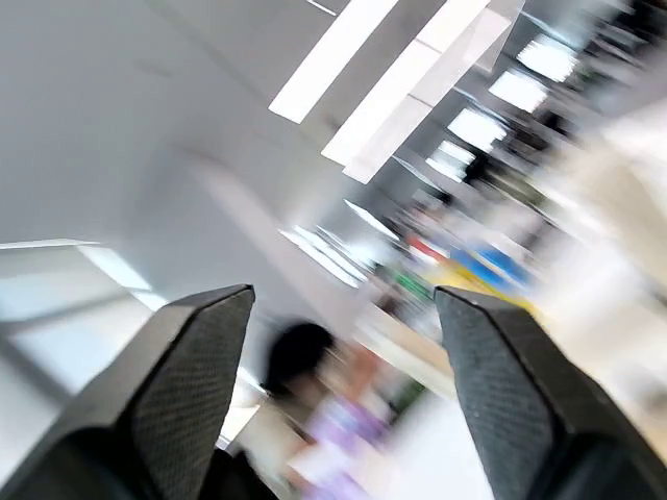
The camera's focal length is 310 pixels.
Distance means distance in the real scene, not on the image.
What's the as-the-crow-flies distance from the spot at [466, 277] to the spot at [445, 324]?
roughly 436 millimetres

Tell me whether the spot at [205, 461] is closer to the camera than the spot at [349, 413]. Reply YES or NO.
YES

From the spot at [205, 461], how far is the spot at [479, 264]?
roughly 475 millimetres

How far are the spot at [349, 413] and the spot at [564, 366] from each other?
roughly 647 millimetres

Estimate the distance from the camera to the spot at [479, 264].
roughly 476 millimetres

